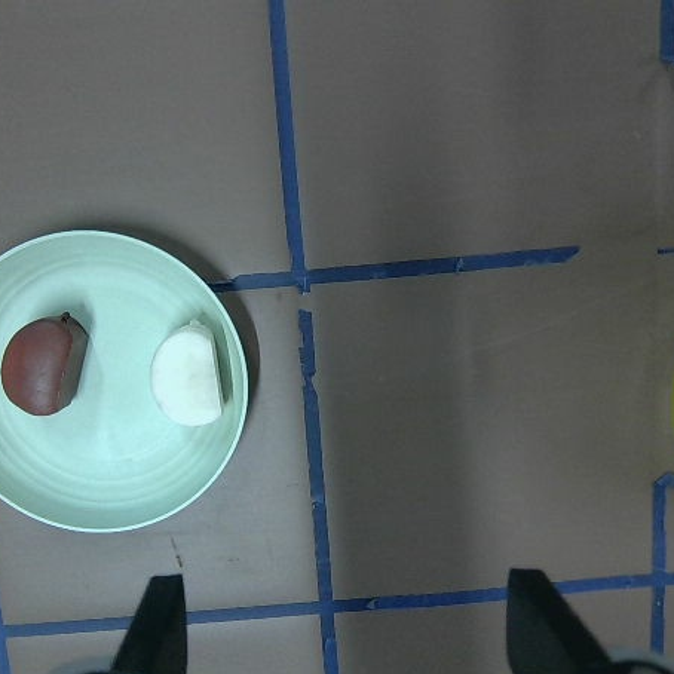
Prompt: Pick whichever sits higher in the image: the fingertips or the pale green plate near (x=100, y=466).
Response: the pale green plate near (x=100, y=466)

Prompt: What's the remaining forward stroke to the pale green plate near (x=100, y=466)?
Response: ~31.0 cm

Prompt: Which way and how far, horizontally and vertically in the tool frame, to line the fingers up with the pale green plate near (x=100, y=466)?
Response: left by 14.6 cm, down by 5.2 cm

